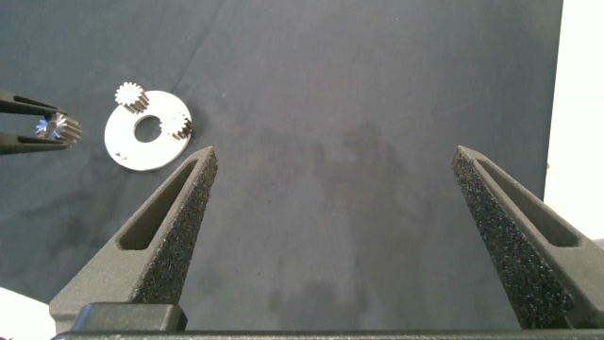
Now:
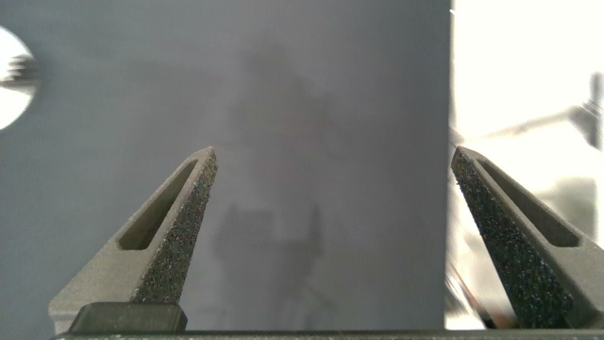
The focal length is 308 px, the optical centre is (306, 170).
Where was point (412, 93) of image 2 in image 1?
hidden
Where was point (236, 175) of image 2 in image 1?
[311, 225]
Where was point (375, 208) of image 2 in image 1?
[434, 279]
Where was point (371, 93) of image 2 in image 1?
[439, 172]
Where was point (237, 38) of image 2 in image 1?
[328, 116]
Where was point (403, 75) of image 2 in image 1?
hidden
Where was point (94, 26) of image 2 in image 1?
[229, 101]
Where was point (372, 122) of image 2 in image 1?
[438, 197]
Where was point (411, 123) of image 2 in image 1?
hidden
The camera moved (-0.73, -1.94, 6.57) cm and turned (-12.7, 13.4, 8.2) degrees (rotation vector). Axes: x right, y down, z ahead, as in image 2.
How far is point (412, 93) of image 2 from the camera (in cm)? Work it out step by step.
Same point in image 1: hidden, so can't triangulate
Depth by eye ≈ 43.6 cm
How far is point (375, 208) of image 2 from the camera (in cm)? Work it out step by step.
Same point in image 1: (434, 279)
Lens distortion: small
Without the rotation = (434, 279) rotated by (12.7, -13.4, -8.2) degrees = (360, 190)
Shift in y = 190 − 208 = -18 px
Pixels from centre = 190 − 170 = 20 px
Depth = (focal length × move down − pixels from centre × move ahead) ÷ shift = (308 × (-1.94) − 20 × 6.57) ÷ (-18) = (-597.52 − 131.4) ÷ (-18) = -728.92 ÷ (-18) = 40.5 cm
